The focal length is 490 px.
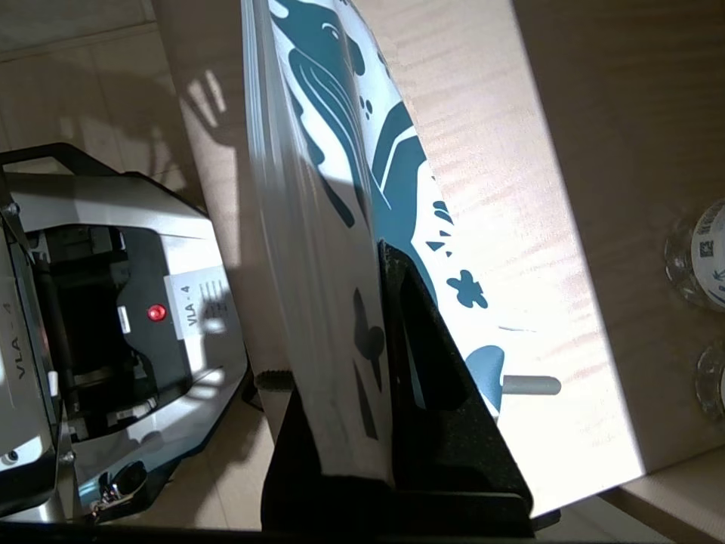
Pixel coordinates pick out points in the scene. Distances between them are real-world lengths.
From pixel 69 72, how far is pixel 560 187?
3.393 feet

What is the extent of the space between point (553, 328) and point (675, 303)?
0.283ft

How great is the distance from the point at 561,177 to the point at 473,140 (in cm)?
6.1

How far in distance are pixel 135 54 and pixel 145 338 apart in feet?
2.05

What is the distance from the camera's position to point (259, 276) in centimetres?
27.9

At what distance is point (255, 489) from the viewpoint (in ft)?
3.20

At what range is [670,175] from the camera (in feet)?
1.07

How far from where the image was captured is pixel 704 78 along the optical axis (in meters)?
0.34

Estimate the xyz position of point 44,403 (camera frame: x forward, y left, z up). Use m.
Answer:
(0.384, 0.263, -0.108)

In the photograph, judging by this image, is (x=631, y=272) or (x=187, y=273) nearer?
(x=631, y=272)

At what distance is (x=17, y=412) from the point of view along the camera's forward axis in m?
0.34

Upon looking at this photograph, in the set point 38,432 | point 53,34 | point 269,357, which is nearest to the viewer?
point 269,357

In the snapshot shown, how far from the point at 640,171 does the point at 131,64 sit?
1.00 meters

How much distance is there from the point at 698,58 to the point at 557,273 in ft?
0.58

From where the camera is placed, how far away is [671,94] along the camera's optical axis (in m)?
0.33

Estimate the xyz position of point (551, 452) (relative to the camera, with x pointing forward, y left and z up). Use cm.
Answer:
(30.1, -11.3, -10.8)

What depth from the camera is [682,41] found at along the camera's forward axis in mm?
335

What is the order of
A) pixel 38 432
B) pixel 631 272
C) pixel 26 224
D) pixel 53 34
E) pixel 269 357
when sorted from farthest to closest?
pixel 53 34 > pixel 26 224 > pixel 38 432 > pixel 631 272 > pixel 269 357

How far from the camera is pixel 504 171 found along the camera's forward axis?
0.30 metres

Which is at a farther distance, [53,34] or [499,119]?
[53,34]

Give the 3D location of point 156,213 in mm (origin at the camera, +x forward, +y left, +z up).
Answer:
(739, 320, 91)

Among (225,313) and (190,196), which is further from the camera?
(190,196)

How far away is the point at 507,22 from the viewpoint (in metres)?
0.31
